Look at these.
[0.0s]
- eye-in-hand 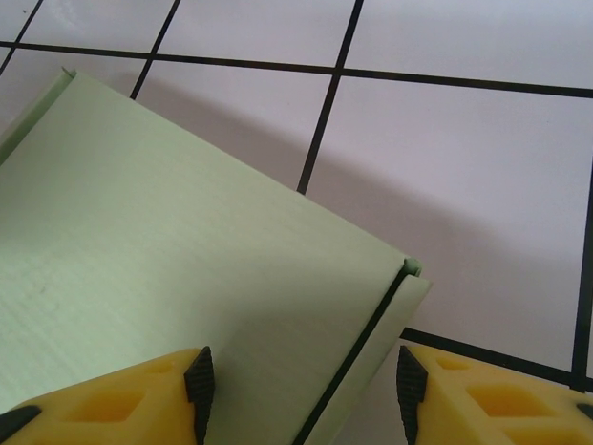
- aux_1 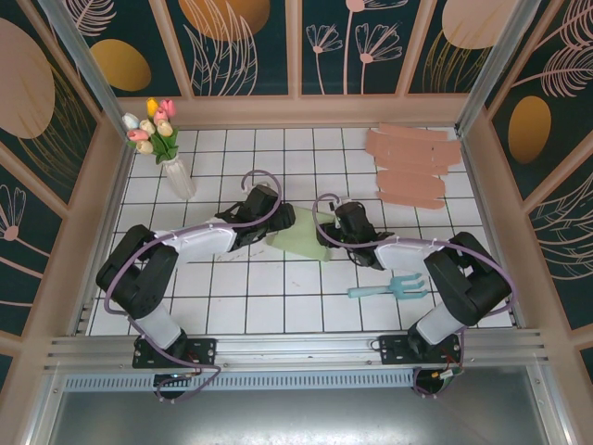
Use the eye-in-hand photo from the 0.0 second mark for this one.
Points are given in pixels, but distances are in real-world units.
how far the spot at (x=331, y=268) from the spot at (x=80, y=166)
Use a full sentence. The actual distance between the spot at (x=331, y=268) and the spot at (x=80, y=166) is close to 9.3 centimeters.
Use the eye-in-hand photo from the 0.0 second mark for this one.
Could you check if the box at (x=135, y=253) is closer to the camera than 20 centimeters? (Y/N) Y.
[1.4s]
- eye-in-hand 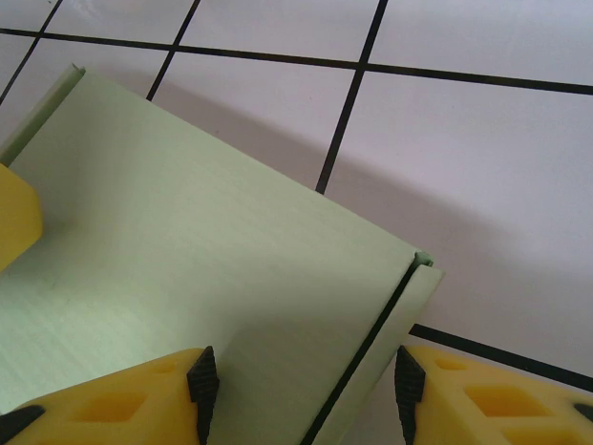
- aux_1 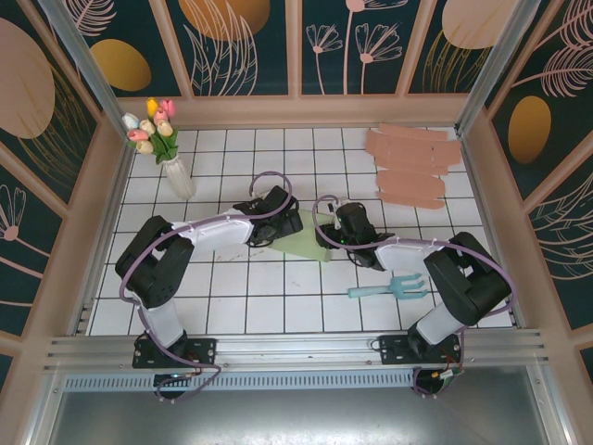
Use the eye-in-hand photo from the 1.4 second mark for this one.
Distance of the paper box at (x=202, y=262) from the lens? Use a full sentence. The paper box at (x=202, y=262) is at a depth of 10.7 centimeters.
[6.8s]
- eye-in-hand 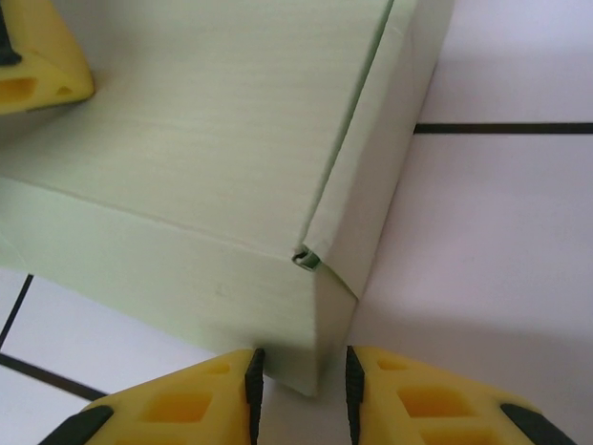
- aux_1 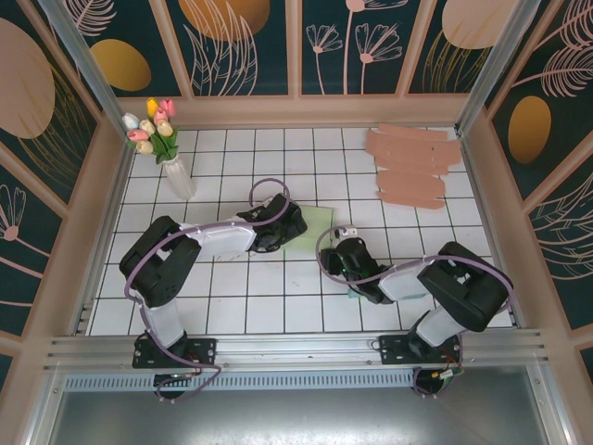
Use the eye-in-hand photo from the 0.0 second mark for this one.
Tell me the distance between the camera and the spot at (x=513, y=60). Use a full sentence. The depth of the spot at (x=513, y=60) is 14.7 centimeters.
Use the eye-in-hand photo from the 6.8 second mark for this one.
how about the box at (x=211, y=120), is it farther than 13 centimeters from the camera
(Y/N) N.
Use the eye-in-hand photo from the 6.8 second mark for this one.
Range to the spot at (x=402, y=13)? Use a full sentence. From where the picture was taken, the spot at (x=402, y=13) is about 8.5 centimeters away.
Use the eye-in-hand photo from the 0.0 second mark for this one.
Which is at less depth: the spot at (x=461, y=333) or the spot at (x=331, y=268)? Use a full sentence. Checking the spot at (x=461, y=333) against the spot at (x=331, y=268), the one with less depth is the spot at (x=331, y=268).
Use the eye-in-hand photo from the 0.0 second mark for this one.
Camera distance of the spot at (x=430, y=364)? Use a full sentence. The distance from the camera to the spot at (x=430, y=364) comes out to 7.7 centimeters.
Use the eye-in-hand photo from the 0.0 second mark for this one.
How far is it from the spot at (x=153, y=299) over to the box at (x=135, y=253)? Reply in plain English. Straight-line distance, the spot at (x=153, y=299) to the box at (x=135, y=253): 1.6 centimeters.
